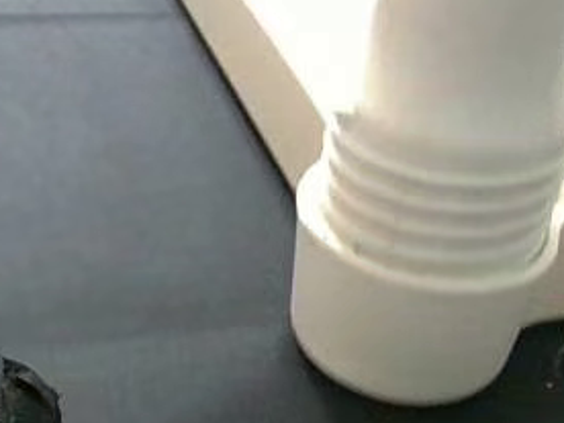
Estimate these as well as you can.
Between the spot at pixel (117, 264) and the spot at pixel (417, 379), the one closer to the camera is the spot at pixel (417, 379).
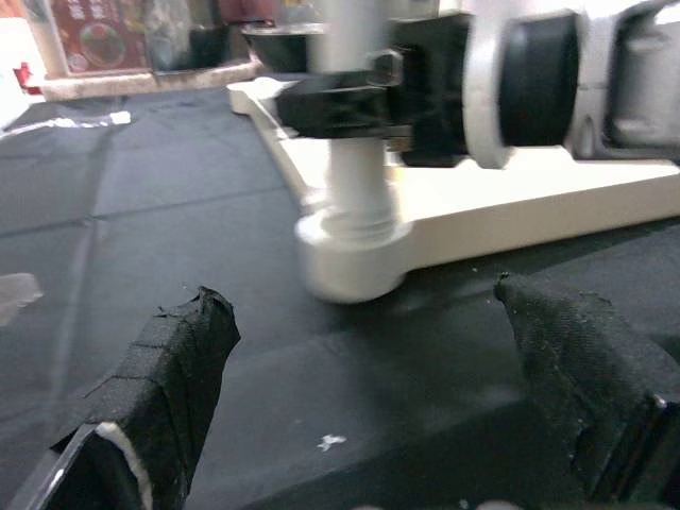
Between the spot at pixel (264, 379) and the spot at pixel (268, 325), the one closer to the camera is the spot at pixel (264, 379).
